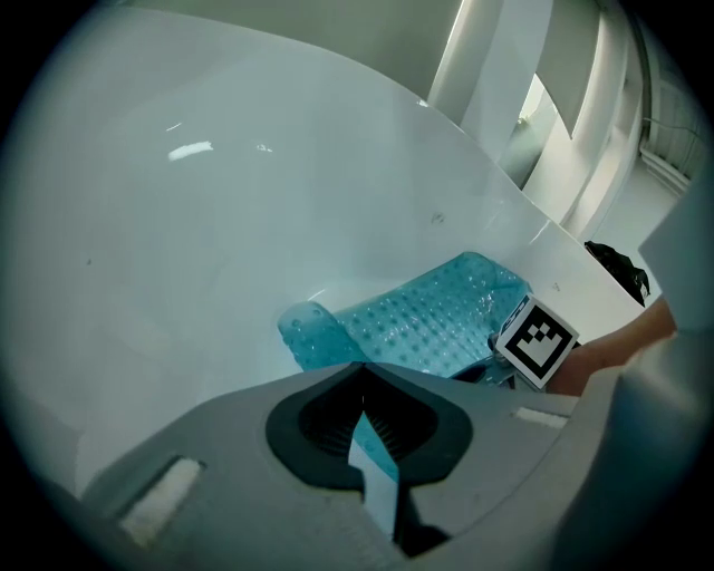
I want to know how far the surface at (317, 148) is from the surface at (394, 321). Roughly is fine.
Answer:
Straight line: 37 cm.
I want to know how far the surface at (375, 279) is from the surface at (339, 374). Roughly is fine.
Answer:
Straight line: 34 cm.
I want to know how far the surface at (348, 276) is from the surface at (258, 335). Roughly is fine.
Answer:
Straight line: 22 cm.
